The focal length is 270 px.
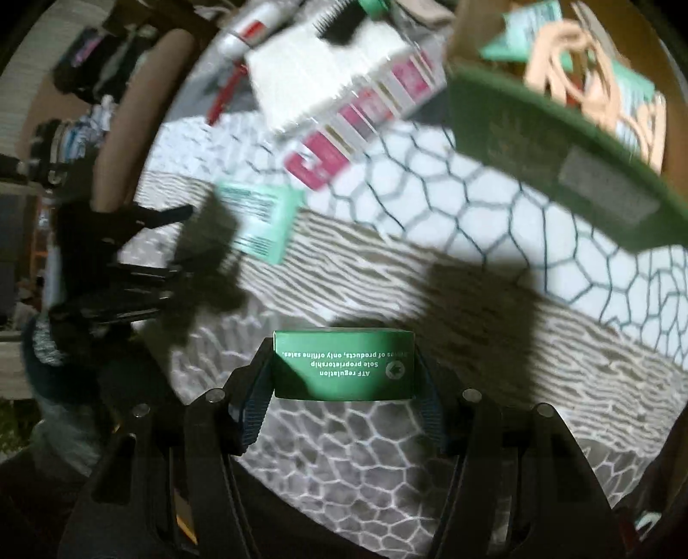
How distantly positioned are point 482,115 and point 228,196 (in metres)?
0.242

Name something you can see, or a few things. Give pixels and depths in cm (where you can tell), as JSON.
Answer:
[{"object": "green-walled storage box", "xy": [559, 146]}, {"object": "patterned tablecloth", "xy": [473, 241], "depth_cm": 15.8}, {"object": "dark green carton", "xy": [344, 370], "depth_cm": 10.8}]

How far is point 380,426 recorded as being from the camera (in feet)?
0.586

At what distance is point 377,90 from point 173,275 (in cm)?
20.6

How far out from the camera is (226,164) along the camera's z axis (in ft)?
0.848

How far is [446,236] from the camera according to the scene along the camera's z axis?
6.53 inches

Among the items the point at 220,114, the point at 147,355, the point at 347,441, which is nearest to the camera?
the point at 347,441

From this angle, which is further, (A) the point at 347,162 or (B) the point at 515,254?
(A) the point at 347,162

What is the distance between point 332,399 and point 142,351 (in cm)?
38.8

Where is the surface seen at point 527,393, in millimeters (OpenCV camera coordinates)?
(127, 79, 136)

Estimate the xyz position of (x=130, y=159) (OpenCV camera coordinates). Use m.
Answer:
(-0.689, -0.385, 0.597)

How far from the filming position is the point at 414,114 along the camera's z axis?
175mm

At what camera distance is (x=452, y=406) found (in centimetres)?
7.2

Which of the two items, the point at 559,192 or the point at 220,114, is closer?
the point at 559,192

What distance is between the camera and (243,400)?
0.249 feet

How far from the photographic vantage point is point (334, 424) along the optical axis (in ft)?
0.639

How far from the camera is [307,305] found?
0.681ft

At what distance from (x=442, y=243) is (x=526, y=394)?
123 mm
